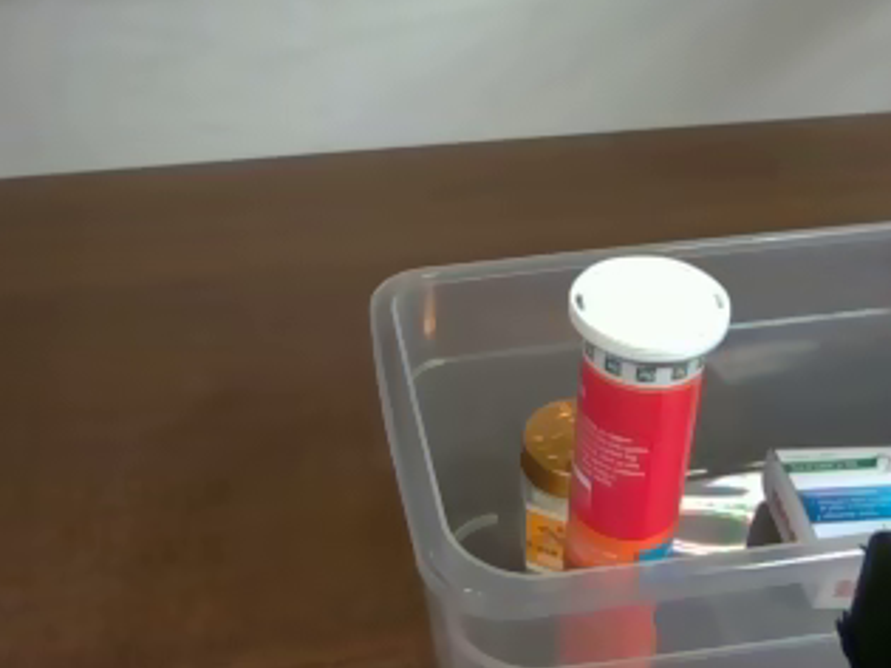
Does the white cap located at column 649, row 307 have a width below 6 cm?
yes
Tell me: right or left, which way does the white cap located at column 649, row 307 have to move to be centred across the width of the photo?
left
